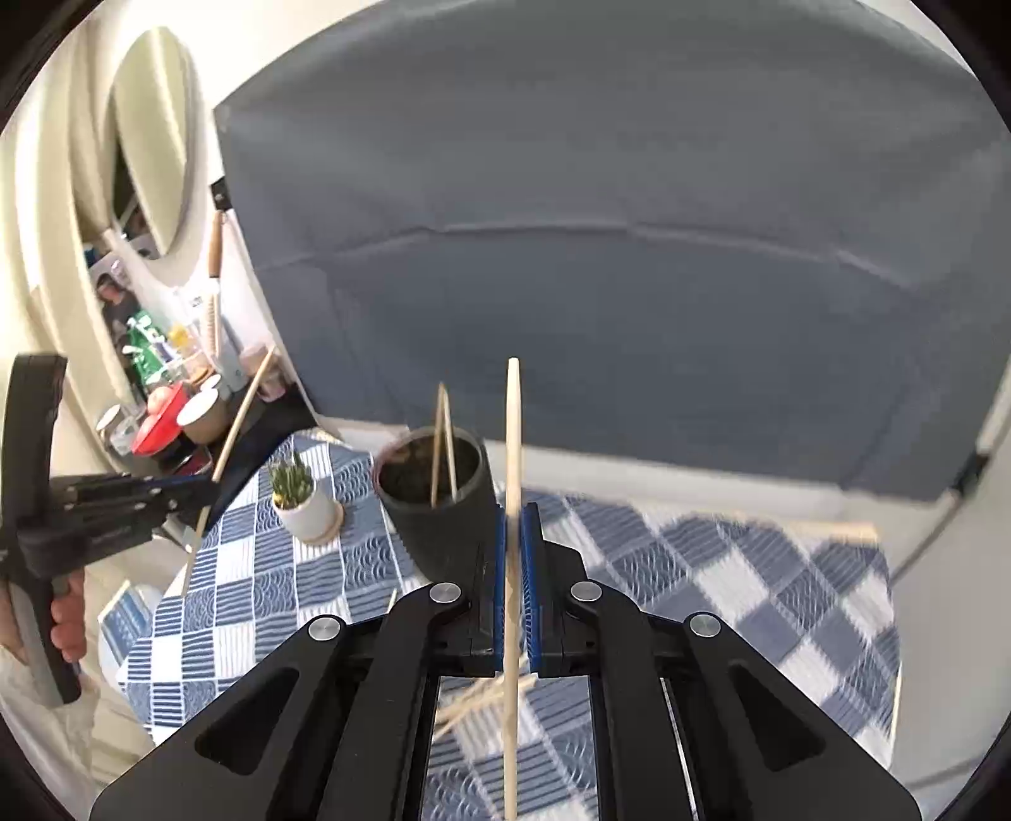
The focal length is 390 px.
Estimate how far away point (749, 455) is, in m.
0.427
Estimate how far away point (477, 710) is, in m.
0.299
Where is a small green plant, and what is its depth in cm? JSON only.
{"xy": [292, 483], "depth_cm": 43.1}
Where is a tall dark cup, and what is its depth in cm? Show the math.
Location: (443, 537)
Opposite edges: (398, 532), (492, 483)
Span in the image = sqrt((492 - 398)^2 + (532 - 483)^2) = 106 px
True span: about 9.6 cm
Depth = focal length * true span / span in the image = 390 * 9.6 / 106 = 35.3 cm
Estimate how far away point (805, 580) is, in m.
0.326
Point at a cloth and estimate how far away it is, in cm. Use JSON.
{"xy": [809, 600], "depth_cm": 30.8}
